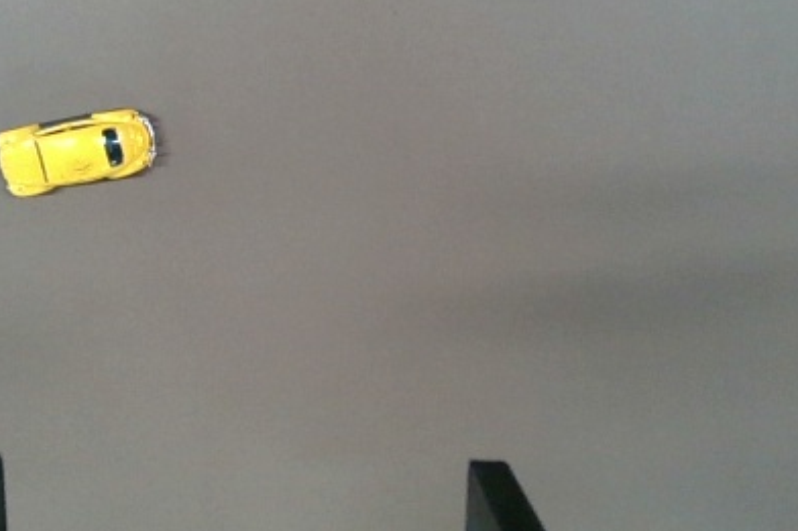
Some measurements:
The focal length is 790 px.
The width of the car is 45 mm.
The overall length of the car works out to 106 mm.
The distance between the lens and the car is 516 mm.
